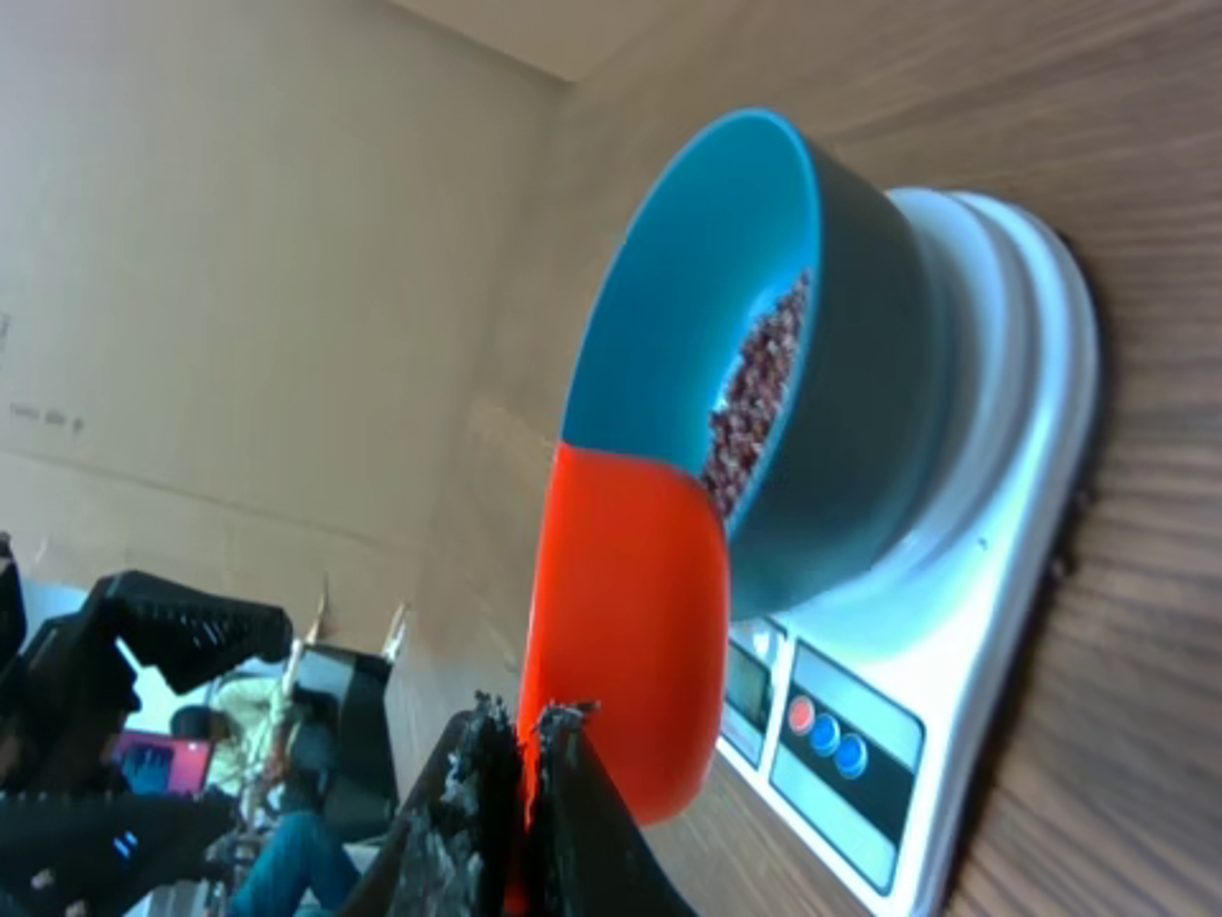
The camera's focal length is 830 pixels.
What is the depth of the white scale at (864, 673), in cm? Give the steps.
Actual size ≈ 21.3 cm
Opposite edges: (810, 849), (1019, 210)
Apparent size = √((1019 - 810)² + (849 - 210)²) = 672 px
Depth = focal length · actual size / apparent size = 830 · 21.3 / 672 = 26.3 cm
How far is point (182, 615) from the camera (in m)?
0.369
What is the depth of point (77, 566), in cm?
104.7
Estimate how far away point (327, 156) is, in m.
0.963
